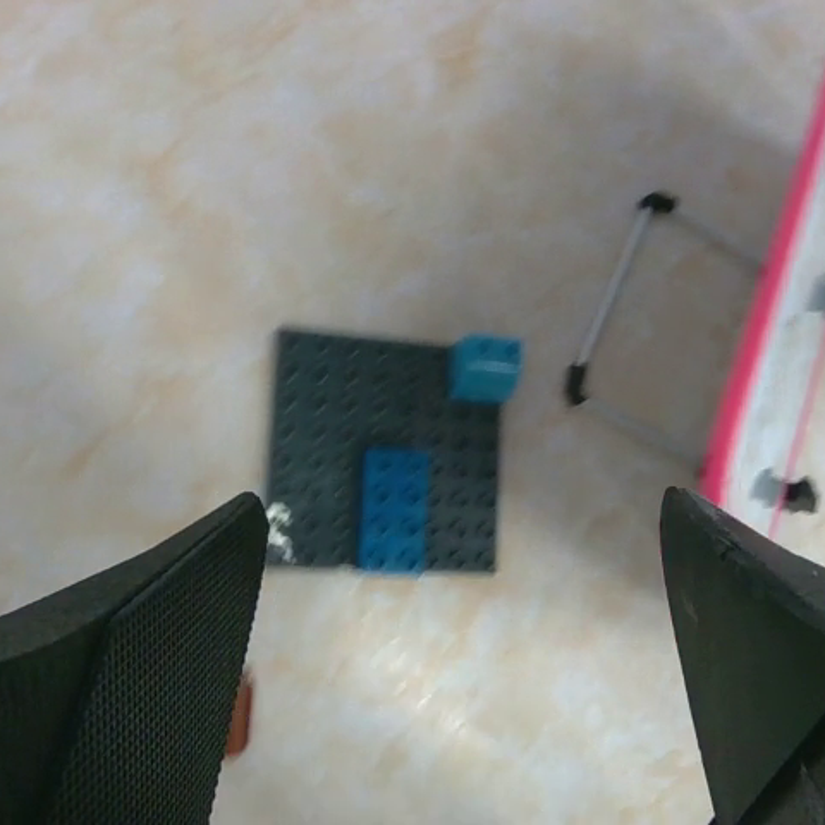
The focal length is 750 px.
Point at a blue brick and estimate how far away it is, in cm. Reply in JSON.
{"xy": [485, 360], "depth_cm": 39.4}
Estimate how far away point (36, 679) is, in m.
0.068
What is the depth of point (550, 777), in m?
0.415
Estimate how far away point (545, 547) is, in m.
0.433
